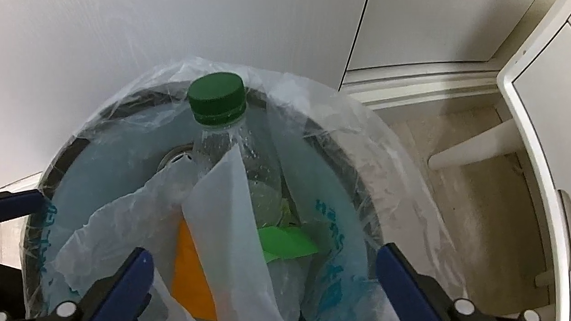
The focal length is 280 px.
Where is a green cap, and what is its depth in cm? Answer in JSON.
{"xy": [217, 99], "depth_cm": 13.1}
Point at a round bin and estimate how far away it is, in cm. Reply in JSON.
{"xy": [339, 156], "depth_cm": 14.2}
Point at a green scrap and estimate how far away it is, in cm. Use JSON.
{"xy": [287, 242], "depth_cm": 19.2}
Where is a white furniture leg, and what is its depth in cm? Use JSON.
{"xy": [476, 147], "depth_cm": 33.4}
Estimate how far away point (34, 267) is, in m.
0.131
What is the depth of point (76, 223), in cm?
18.5
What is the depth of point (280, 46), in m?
0.281
